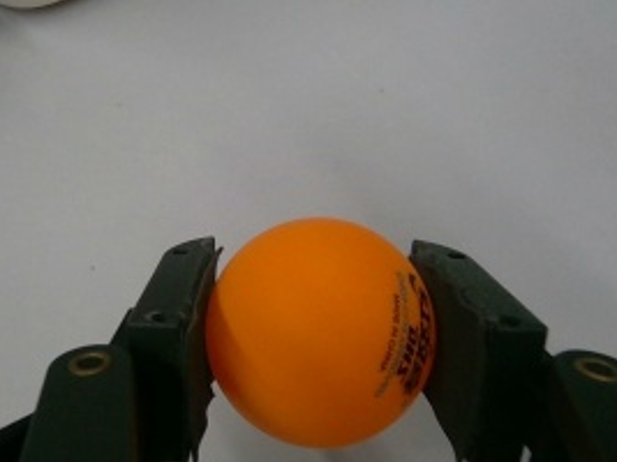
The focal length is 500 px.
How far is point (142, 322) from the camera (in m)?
0.072
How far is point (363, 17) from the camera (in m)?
0.217
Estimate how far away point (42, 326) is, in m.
0.160
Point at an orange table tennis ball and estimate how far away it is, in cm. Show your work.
Position in the image: (320, 319)
Endpoints: (240, 251), (400, 411)
Size in the image = sqrt((400 - 240)^2 + (411 - 251)^2) = 226 px
Real size ≈ 3.5 cm
Depth = focal length * real size / size in the image = 500 * 3.5 / 226 = 7.7 cm
